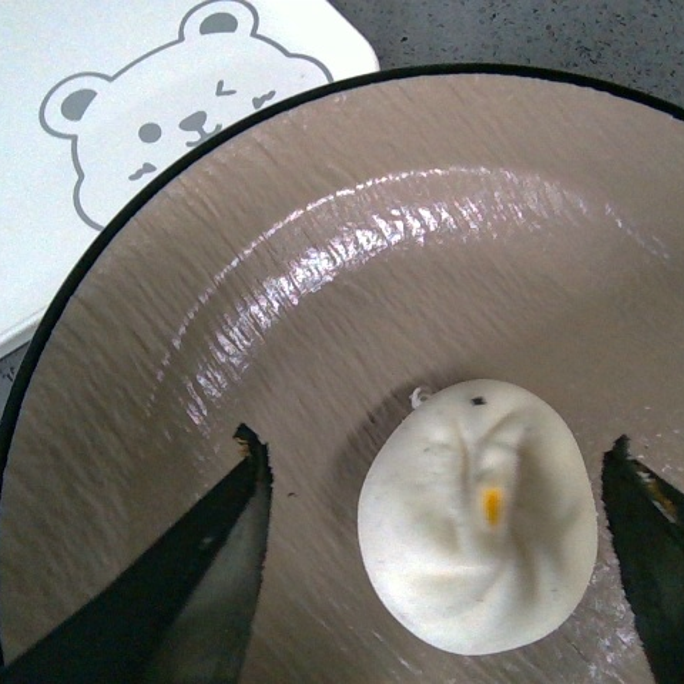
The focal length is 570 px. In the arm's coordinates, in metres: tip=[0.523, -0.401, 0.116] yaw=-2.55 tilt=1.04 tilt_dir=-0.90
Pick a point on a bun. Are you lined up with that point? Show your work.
Bun: pixel (479, 517)
Spot straight below the gripper: (432, 503)
Offset right in the image ≈ 0.009 m
Offset up in the image ≈ -0.004 m
Image right, in the arm's axes = (cos(yaw), sin(yaw)) = (cos(-2.55), sin(-2.55)) = (-0.830, -0.558)
Image up, in the arm's axes = (-sin(yaw), cos(yaw)) = (0.558, -0.830)
Move = offset right × image right + offset up × image up = 0.009 × (-0.830, -0.558) + (-0.004) × (0.558, -0.830) = (-0.010, -0.002) m
Target = tip + move = (0.523, -0.401) + (-0.010, -0.002) = (0.513, -0.403) m
Length of the move = √((-0.010)² + (-0.002)²) = 0.010 m
Lined up (within 0.02 m)? 0.010 < 0.02, so yes
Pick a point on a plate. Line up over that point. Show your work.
Plate: pixel (495, 242)
Spot straight below the gripper: (432, 503)
Offset right in the image ≈ 0.020 m
Offset up in the image ≈ 0.080 m
Image right, in the arm's axes = (cos(yaw), sin(yaw)) = (cos(-2.55), sin(-2.55)) = (-0.830, -0.558)
Image up, in the arm's axes = (-sin(yaw), cos(yaw)) = (0.558, -0.830)
Move = offset right × image right + offset up × image up = 0.020 × (-0.830, -0.558) + 0.080 × (0.558, -0.830) = (0.028, -0.078) m
Target = tip + move = (0.523, -0.401) + (0.028, -0.078) = (0.551, -0.479) m
Length of the move = √(0.028² + (-0.078)²) = 0.083 m
Already lined up (within 0.02 m)? 0.083 ≥ 0.02, so no
